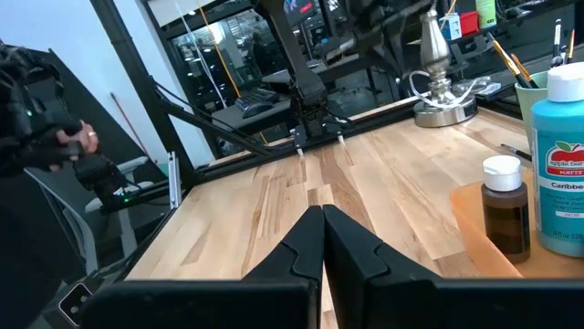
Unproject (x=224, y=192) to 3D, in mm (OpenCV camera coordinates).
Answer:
(-172, 64, 688)

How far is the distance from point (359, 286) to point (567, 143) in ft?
0.813

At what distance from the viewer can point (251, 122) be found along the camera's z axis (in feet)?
3.597

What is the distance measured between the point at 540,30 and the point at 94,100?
463.1cm

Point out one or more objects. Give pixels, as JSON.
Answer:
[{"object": "person", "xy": [55, 137]}]

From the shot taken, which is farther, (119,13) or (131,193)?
(131,193)

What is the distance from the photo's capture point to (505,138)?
49.0 cm

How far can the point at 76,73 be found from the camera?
3051 mm

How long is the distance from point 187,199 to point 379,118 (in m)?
0.524

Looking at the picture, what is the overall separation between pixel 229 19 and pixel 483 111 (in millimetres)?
3469

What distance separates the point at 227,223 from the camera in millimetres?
541

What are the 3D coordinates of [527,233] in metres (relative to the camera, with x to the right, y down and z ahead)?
(0.202, 0.061, 0.258)

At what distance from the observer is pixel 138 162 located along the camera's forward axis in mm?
1766

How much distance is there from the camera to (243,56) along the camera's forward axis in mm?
3526

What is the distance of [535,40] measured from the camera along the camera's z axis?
3231 millimetres

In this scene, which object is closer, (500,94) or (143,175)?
(500,94)

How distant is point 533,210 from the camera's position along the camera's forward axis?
0.290m

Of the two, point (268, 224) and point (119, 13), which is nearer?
point (268, 224)
